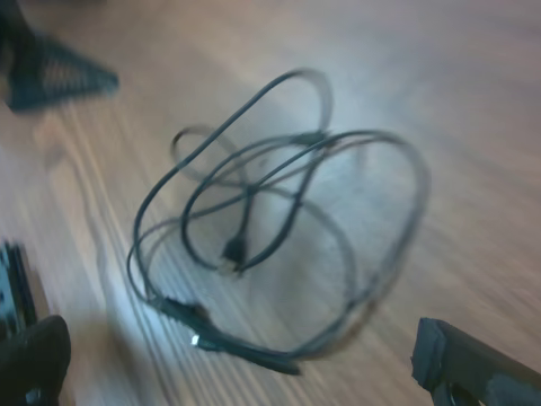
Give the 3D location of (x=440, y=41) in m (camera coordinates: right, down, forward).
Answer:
(0.140, -0.134, 0.309)

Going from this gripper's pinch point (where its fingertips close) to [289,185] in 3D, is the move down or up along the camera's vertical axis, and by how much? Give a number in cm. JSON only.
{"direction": "up", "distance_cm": 5.0}

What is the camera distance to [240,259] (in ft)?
1.022

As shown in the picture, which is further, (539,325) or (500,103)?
(500,103)

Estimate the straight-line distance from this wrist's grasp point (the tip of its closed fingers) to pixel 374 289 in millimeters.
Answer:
183

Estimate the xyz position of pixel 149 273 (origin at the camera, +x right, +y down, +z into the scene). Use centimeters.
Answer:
(-11.9, 6.9, 35.0)

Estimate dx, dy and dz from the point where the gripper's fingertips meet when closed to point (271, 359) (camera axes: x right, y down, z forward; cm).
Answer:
(0.6, 8.0, 17.5)

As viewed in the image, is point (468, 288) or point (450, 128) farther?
point (450, 128)

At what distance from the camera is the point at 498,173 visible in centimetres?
25.2

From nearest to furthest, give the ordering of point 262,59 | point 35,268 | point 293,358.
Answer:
point 293,358, point 262,59, point 35,268

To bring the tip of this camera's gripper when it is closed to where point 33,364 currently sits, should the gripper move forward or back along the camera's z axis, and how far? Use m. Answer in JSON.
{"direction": "back", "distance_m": 0.019}

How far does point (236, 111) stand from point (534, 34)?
0.829 ft

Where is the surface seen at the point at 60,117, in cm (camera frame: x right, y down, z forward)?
(-32.5, -13.2, 54.2)

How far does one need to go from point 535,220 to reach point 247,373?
0.718ft

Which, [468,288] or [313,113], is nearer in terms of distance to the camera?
[468,288]

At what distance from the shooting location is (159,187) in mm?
388

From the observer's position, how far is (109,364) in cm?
33.0

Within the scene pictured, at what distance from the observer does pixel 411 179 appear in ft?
0.904

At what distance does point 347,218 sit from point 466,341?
0.205 metres

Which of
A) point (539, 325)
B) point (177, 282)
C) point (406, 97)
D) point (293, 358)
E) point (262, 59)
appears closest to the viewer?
point (539, 325)

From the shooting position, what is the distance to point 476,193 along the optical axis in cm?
25.3

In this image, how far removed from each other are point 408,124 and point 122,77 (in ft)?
1.314

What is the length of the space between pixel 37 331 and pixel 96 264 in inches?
13.44

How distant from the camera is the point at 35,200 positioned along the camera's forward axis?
489 mm

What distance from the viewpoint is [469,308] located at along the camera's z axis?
0.230 m

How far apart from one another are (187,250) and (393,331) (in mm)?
189

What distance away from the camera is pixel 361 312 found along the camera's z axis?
255mm
